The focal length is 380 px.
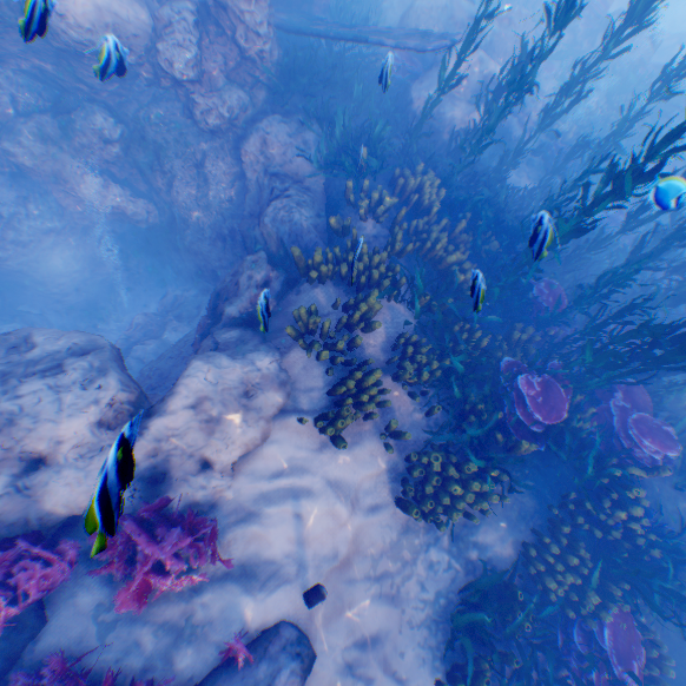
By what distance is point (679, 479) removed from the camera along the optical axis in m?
7.40

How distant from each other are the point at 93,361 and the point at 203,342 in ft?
5.92

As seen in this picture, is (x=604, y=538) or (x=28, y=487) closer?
(x=28, y=487)

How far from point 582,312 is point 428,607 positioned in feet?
21.5

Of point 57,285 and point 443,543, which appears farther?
point 57,285

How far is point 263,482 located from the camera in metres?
5.83

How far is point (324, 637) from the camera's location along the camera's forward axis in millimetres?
5420

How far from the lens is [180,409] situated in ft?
18.6

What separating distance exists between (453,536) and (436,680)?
2.03 m

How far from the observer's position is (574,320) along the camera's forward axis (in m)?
9.82

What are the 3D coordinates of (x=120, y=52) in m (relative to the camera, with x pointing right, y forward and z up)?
(-3.40, 5.91, 4.47)

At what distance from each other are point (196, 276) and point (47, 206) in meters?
4.46

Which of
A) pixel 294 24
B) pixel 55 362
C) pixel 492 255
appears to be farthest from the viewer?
pixel 294 24

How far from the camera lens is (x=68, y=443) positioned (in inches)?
208

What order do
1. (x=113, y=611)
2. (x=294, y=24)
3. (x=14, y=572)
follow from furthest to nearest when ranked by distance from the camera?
(x=294, y=24) > (x=113, y=611) > (x=14, y=572)

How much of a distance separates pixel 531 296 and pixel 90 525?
955cm

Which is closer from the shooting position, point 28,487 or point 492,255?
point 28,487

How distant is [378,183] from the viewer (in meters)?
9.39

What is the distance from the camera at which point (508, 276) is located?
25.7 feet

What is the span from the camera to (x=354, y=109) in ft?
35.7

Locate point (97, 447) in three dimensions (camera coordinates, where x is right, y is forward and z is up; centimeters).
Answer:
(-346, 546, -148)

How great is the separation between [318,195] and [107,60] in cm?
464

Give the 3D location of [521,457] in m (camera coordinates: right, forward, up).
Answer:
(3.10, 6.42, -1.98)
